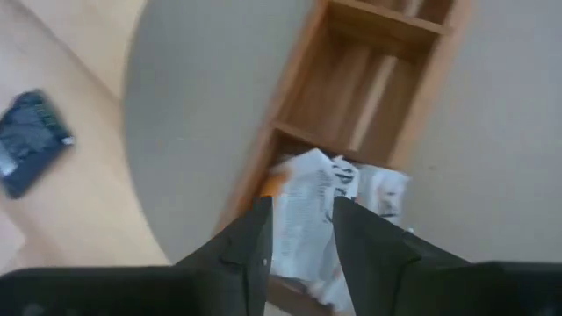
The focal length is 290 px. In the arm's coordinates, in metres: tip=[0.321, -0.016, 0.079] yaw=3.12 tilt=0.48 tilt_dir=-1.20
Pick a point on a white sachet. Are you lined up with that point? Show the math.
White sachet: pixel (302, 219)
Spot straight below the gripper: (311, 203)
Offset right in the picture ≈ -0.004 m
Offset up in the picture ≈ -0.007 m
Picture right, in the arm's axes = (cos(yaw), sin(yaw)) = (cos(3.12), sin(3.12)) = (-1.000, 0.022)
Picture up, in the arm's axes = (-sin(yaw), cos(yaw)) = (-0.022, -1.000)
Move = offset right × picture right + offset up × picture up = -0.004 × (-1.000, 0.022) + (-0.007) × (-0.022, -1.000) = (0.004, 0.007) m
Goal = tip + move = (0.321, -0.016) + (0.004, 0.007) = (0.325, -0.009) m
Distance to move = √(0.004² + 0.007²) = 0.008 m
Lined up (within 0.02 m)? 0.008 < 0.02, so yes
